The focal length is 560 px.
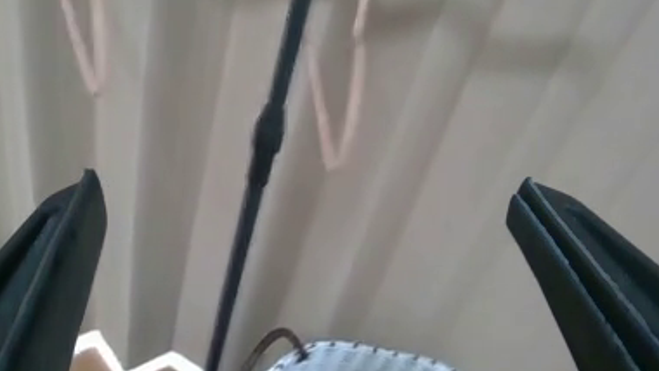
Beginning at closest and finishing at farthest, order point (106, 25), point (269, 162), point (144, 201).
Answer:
point (269, 162) < point (106, 25) < point (144, 201)

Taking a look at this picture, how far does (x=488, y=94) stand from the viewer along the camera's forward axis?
870 mm

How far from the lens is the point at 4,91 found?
0.805m

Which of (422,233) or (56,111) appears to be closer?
(56,111)

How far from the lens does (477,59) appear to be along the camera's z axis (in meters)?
0.836

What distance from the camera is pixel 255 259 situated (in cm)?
102.4

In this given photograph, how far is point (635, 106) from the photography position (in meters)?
0.904

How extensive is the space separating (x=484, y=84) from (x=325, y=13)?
26.1 cm

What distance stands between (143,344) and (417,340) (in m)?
0.587

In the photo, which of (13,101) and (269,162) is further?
(13,101)

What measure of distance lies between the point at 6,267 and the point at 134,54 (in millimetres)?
701

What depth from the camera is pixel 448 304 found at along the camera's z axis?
1157 millimetres

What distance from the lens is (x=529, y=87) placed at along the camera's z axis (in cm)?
87.1

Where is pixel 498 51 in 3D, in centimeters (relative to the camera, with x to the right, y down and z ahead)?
(23.4, -18.7, 83.3)

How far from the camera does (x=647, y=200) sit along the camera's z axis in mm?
931

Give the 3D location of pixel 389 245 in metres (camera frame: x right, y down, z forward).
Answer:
(0.106, 0.110, 1.038)

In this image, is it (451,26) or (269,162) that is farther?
(451,26)

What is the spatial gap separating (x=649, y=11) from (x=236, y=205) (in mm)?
655

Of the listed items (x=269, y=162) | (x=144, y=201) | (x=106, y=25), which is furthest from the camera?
(x=144, y=201)

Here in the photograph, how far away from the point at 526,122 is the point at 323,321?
54.5 centimetres

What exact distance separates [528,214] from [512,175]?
80.5 cm

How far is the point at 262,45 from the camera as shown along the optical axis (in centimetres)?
78.0

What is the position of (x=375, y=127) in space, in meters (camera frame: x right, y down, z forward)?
(0.068, -0.087, 0.882)
